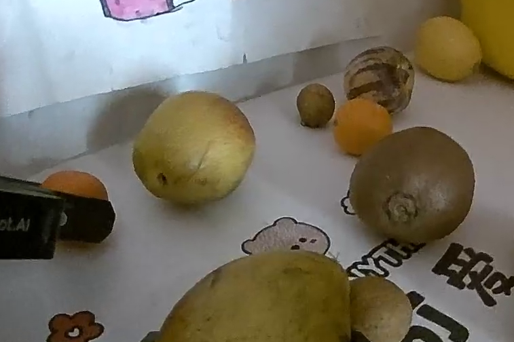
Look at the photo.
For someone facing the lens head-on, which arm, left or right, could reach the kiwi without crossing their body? left
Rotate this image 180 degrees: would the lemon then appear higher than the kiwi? no
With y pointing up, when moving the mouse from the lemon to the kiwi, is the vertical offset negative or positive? negative
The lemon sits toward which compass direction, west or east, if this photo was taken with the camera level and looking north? east
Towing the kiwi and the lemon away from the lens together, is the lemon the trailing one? no
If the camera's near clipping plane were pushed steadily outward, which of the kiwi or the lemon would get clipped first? the kiwi
